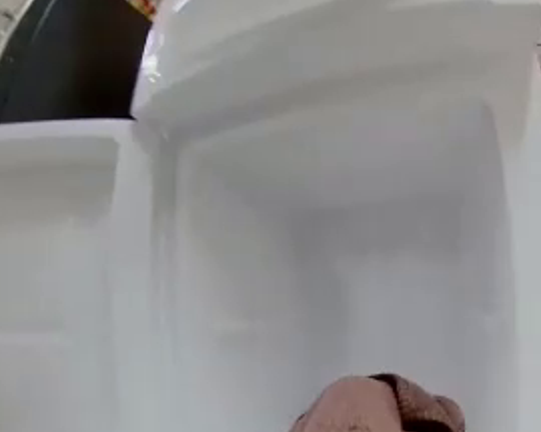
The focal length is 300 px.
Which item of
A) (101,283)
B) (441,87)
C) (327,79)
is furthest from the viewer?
(101,283)

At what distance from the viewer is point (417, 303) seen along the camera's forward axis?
28.7cm

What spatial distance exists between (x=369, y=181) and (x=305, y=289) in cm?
15.4

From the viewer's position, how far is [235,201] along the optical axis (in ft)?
0.98

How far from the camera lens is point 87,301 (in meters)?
0.25

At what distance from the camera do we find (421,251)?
29.9cm

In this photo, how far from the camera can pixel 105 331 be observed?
0.24 m

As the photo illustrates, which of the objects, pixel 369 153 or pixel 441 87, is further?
pixel 369 153

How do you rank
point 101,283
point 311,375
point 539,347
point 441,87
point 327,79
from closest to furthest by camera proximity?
1. point 539,347
2. point 441,87
3. point 327,79
4. point 101,283
5. point 311,375

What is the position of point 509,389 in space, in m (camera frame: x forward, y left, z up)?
(0.117, -0.132, -0.097)

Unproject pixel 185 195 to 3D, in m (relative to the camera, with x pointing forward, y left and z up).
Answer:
(0.255, 0.069, 0.018)

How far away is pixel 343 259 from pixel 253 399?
183mm

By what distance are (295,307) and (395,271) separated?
4.92 inches

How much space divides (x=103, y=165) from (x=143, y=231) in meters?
0.09

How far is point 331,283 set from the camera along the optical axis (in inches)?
13.56

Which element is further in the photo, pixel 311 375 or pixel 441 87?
pixel 311 375

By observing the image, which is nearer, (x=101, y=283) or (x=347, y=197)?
(x=101, y=283)

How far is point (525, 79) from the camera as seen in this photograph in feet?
0.45

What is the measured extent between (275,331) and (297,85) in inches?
9.24

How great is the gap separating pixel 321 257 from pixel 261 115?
0.19 m

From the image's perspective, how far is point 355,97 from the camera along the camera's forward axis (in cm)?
19.5

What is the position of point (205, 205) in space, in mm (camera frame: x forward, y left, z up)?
(266, 55, 10)

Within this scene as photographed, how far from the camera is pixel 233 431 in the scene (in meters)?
0.23
